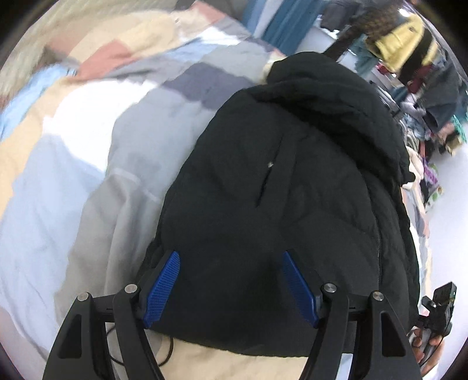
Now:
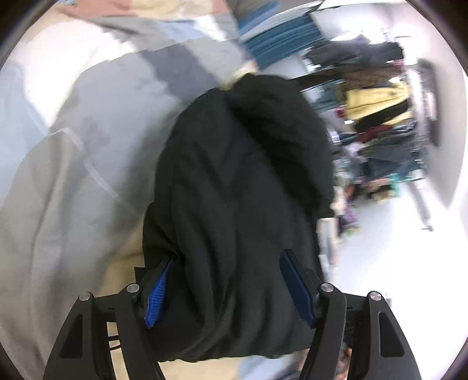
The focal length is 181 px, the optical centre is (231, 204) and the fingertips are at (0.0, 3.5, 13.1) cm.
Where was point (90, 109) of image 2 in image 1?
[132, 147]
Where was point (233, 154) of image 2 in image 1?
[286, 144]
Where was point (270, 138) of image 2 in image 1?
[322, 116]
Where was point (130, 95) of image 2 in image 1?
[167, 122]
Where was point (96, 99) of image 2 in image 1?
[135, 137]
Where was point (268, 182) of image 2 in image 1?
[335, 160]
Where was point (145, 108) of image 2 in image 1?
[186, 129]
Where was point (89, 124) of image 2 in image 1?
[136, 159]
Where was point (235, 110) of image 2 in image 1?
[277, 100]
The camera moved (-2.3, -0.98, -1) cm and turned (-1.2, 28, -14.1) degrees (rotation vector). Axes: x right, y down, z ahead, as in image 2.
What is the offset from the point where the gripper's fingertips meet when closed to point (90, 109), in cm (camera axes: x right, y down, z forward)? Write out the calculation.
Match in image 1: (132, 147)
Lens distortion: too large to triangulate
Depth ~ 11.3 cm
Right of the camera ~ -13.2 cm
Down from the camera ~ -8.9 cm
Offset = (right, down, depth) - fingertips = (-13.2, -8.9, 11.3) - (0.0, 3.5, 13.1) = (-13.2, -12.4, -1.8) cm
Between the fingers? no
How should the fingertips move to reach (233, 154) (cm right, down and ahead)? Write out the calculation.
Match in image 1: (286, 144)
Lens distortion: too large to triangulate
Depth ~ 25.2 cm
Right of the camera ~ 0.3 cm
Down from the camera ~ -7.2 cm
Offset = (right, down, depth) - fingertips = (0.3, -7.2, 25.2) - (0.0, 3.5, 13.1) = (0.3, -10.7, 12.1) cm
Between the fingers? no
